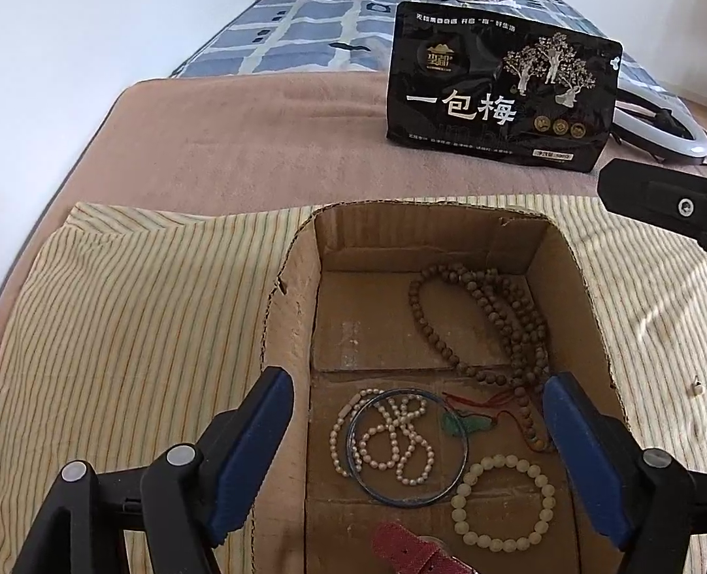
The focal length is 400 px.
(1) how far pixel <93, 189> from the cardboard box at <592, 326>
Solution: The distance is about 47.6 cm.
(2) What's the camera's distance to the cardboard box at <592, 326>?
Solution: It's 19.6 cm away.
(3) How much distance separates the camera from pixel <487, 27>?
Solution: 31.2 cm or so.
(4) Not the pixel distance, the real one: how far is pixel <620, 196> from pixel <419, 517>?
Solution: They're about 18.7 cm apart.
